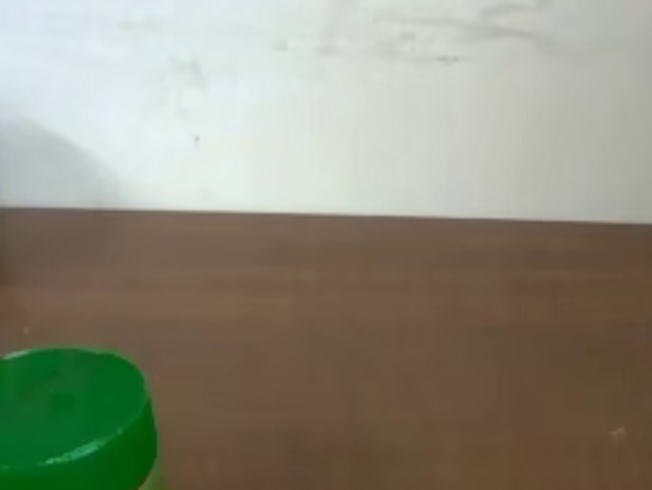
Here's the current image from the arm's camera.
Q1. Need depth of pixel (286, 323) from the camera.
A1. 0.495 m

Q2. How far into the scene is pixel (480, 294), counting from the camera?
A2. 0.532 m

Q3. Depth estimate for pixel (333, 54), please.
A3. 0.597 m

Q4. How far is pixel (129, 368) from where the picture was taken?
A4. 0.298 m

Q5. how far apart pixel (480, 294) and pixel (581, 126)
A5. 0.166 m

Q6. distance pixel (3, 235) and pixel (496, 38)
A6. 0.351 m

